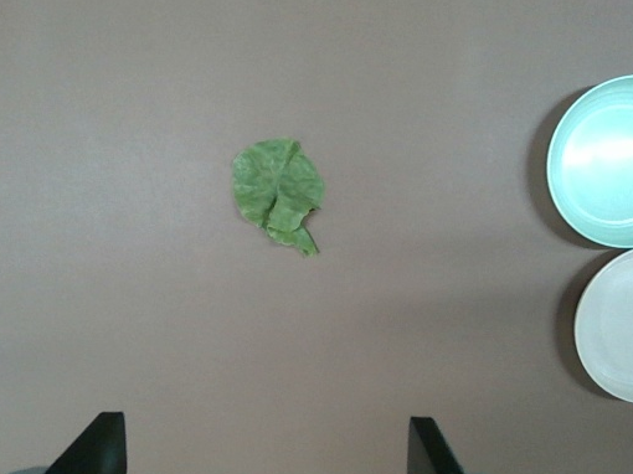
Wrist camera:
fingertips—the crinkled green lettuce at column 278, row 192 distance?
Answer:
around 44.1 cm
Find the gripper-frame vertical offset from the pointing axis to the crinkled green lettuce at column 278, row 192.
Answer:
up 10.4 cm
